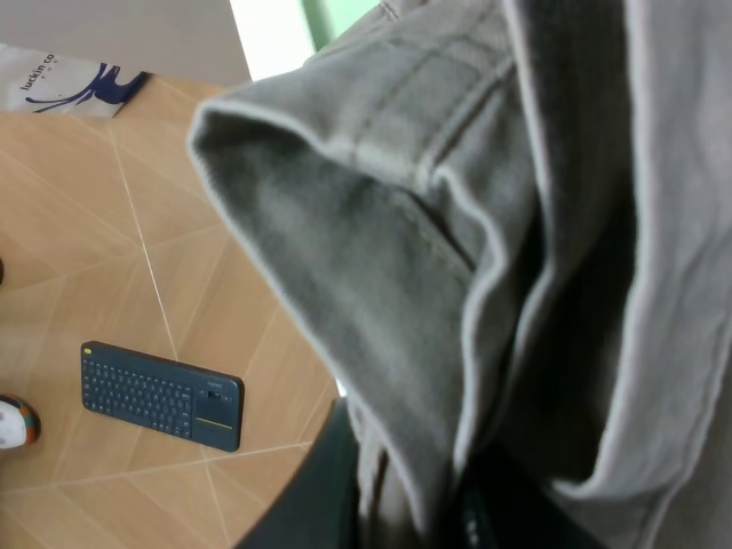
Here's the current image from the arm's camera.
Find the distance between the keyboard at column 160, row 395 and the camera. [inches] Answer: roughly 48.1 inches
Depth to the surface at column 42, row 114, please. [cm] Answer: roughly 122.5 centimetres
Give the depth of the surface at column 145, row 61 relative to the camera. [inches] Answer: roughly 31.0 inches
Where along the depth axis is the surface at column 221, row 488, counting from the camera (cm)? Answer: roughly 120.3 centimetres
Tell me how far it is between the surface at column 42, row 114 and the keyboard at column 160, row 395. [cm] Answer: roughly 53.0 centimetres
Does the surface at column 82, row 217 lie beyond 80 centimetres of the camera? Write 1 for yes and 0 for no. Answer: 1
